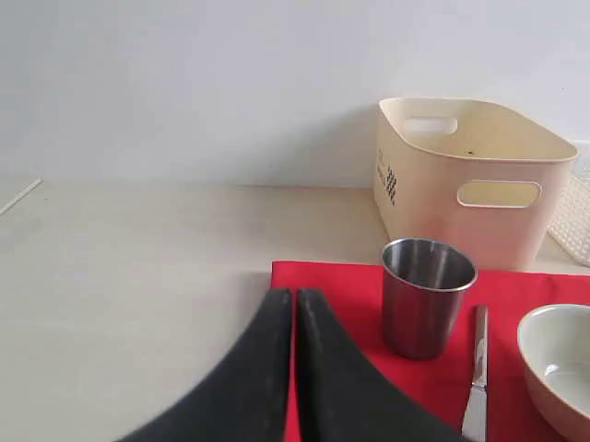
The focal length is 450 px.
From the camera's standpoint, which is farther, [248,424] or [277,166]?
[277,166]

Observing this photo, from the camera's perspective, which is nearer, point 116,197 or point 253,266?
point 253,266

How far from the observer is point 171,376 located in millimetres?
372

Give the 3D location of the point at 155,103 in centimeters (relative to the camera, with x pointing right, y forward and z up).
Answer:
(-19.8, 65.3, 13.9)

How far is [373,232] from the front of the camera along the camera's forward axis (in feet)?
1.96

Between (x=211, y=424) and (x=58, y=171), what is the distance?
728 mm

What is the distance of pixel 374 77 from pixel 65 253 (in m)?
0.46

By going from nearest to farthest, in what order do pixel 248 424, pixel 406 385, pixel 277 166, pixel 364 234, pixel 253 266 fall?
pixel 248 424 < pixel 406 385 < pixel 253 266 < pixel 364 234 < pixel 277 166

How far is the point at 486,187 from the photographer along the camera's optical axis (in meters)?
0.54

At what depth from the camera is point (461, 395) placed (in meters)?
0.35

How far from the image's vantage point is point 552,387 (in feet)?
1.17

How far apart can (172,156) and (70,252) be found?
0.722ft

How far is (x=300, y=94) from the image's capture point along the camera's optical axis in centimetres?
64.9

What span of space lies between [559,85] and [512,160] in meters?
0.30

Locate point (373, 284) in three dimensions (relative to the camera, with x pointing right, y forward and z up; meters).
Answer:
(0.084, 0.472, -0.087)

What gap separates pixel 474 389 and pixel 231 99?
47.5 cm

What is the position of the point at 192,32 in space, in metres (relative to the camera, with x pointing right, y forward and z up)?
(-0.135, 0.611, 0.225)

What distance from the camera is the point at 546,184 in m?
0.46

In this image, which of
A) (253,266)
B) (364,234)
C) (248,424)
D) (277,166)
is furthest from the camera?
(277,166)

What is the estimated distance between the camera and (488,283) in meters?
0.48

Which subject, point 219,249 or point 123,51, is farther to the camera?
point 123,51

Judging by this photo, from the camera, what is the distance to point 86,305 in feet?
1.46

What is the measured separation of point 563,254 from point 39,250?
62.5cm
